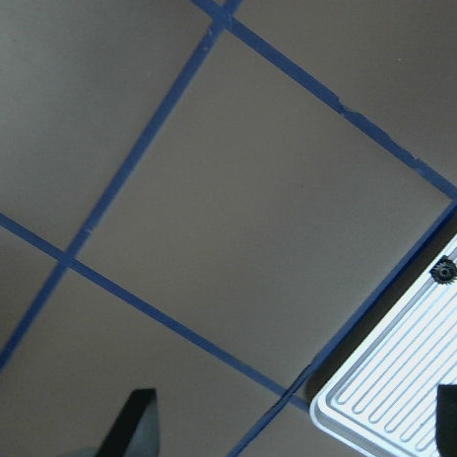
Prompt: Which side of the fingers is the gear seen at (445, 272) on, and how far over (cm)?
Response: right by 14

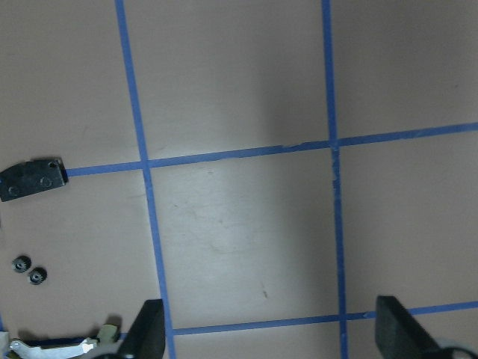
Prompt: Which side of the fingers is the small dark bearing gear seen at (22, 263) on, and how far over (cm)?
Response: left by 31

